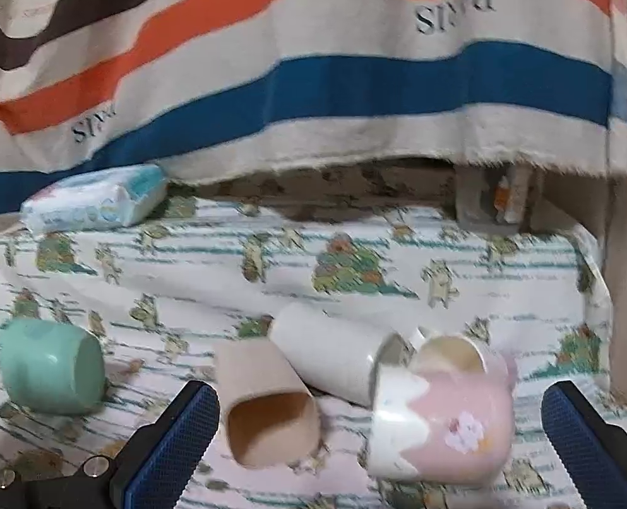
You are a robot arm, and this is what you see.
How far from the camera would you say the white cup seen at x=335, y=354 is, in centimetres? 33.3 centimetres
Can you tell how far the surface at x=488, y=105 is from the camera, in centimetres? 30.3 centimetres
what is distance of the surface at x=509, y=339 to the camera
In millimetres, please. 397 millimetres
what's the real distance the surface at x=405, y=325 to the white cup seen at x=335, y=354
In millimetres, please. 112 millimetres
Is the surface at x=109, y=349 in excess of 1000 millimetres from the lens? nope
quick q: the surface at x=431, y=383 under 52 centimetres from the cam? yep
